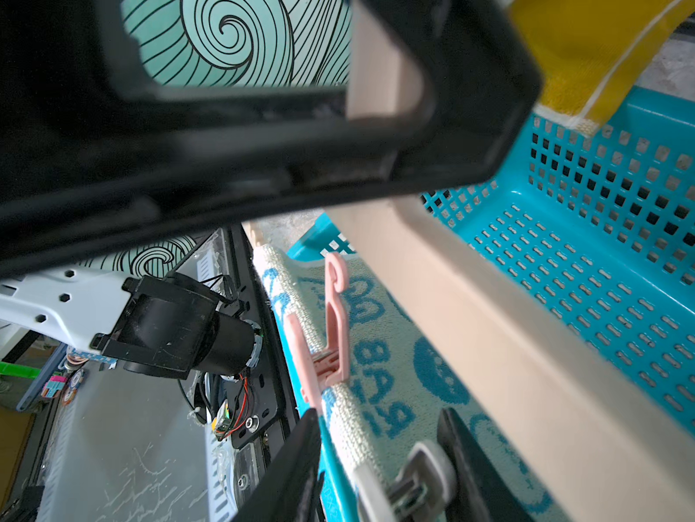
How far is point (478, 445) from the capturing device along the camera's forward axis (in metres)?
0.07

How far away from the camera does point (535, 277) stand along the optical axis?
236 mm

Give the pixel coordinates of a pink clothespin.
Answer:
[333, 334]

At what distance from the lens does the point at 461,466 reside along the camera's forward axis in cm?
6.3

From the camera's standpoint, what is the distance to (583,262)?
0.22 m

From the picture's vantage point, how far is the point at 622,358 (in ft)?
0.60

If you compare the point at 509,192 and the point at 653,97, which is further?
the point at 509,192

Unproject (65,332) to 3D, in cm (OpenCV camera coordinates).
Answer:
(-22.1, 5.3, 25.4)

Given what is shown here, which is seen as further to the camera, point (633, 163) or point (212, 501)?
point (212, 501)

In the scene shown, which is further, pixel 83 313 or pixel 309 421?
pixel 83 313

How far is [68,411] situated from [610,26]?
0.91 m

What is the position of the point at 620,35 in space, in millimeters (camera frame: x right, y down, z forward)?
(163, -126, 159)

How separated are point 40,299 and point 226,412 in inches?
7.69

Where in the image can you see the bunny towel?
(382, 362)

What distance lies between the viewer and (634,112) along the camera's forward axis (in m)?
0.15

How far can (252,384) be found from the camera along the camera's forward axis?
0.35 meters

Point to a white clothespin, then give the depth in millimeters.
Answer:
[418, 480], 72 millimeters

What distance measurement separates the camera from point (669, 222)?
0.545ft

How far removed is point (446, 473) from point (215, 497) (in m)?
0.36

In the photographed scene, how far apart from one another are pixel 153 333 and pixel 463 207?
31.4 centimetres
